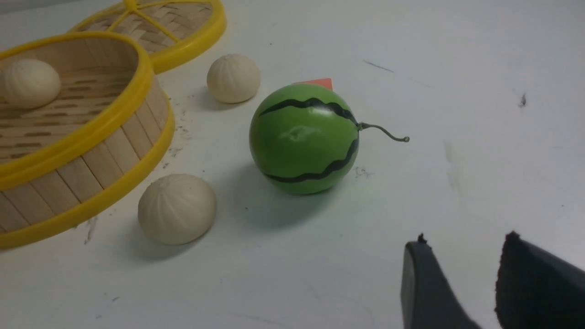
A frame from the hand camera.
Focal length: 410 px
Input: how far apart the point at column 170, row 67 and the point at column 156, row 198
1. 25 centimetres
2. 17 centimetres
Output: 1
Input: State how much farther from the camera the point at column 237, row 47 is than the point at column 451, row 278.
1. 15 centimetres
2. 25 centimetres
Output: 2
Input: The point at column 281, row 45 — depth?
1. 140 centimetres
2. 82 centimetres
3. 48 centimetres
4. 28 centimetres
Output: 3
